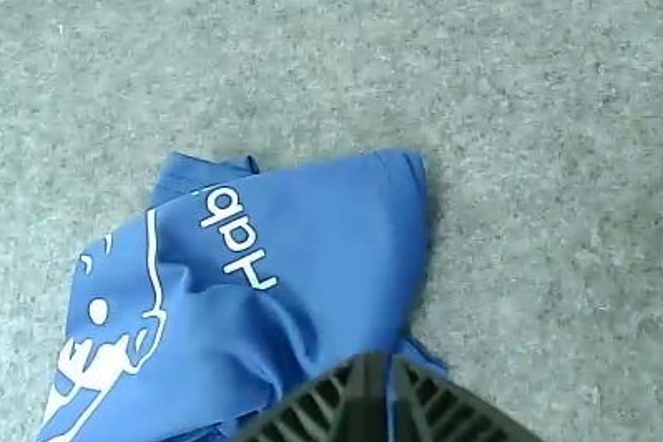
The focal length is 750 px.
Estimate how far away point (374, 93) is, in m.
0.371
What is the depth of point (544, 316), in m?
0.324
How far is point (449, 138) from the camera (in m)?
0.356
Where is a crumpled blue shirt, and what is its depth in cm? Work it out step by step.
Pixel: (241, 289)
Edge pixels: (46, 404), (428, 198)
Size in the image = √((428 - 46)² + (404 - 198)²) = 434 px
Actual size ≈ 19.1 cm
Depth = focal length · actual size / size in the image = 750 · 19.1 / 434 = 33.0 cm
